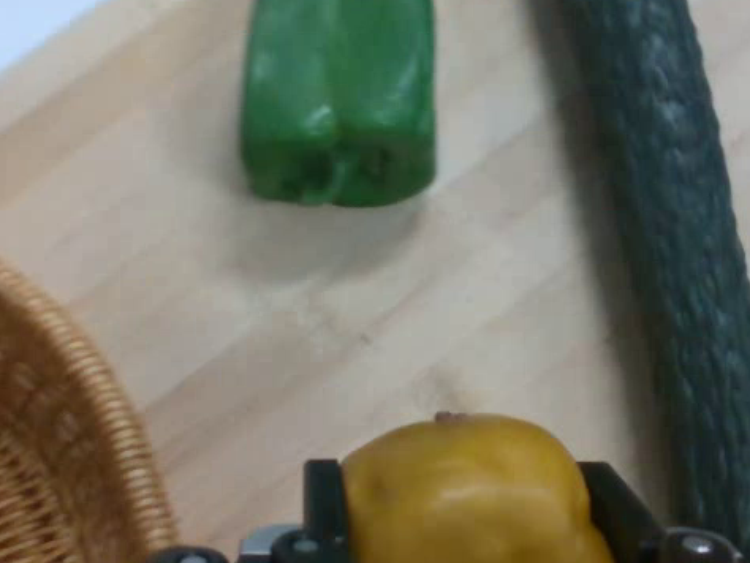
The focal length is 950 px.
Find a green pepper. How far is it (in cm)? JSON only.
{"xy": [337, 75], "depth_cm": 28.5}
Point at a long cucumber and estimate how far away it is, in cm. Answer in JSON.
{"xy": [684, 260], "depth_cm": 30.9}
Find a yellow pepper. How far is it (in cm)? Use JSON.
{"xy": [480, 527], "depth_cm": 14.6}
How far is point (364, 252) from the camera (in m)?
0.342
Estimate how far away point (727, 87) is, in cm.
34.7
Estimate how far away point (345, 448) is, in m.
0.328
